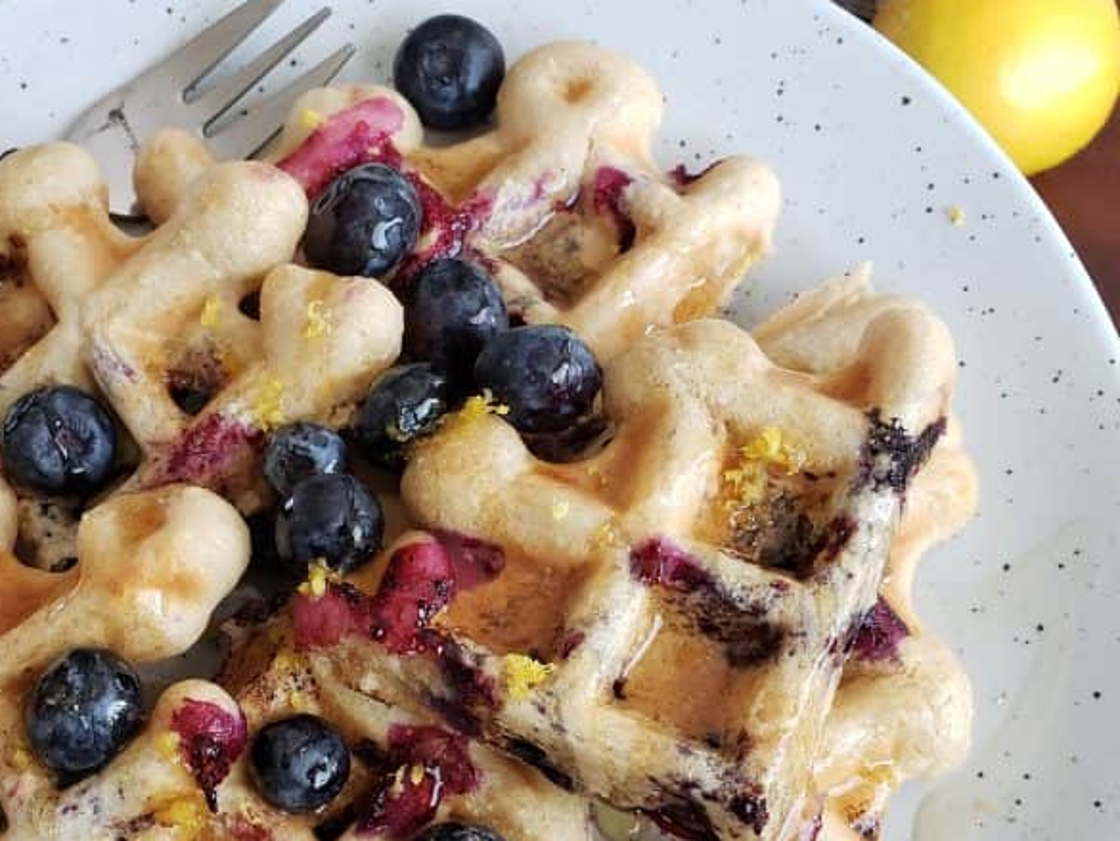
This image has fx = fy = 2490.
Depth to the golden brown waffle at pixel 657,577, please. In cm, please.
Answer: It's roughly 33.1 cm from the lens.
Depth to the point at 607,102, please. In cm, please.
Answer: It's roughly 36.9 cm from the lens.
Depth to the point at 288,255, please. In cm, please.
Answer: It's roughly 35.9 cm from the lens.
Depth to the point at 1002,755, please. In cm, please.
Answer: It's roughly 35.4 cm from the lens.
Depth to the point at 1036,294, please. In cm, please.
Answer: It's roughly 37.4 cm from the lens.
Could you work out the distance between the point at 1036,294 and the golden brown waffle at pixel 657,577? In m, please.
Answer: It's about 0.087 m.
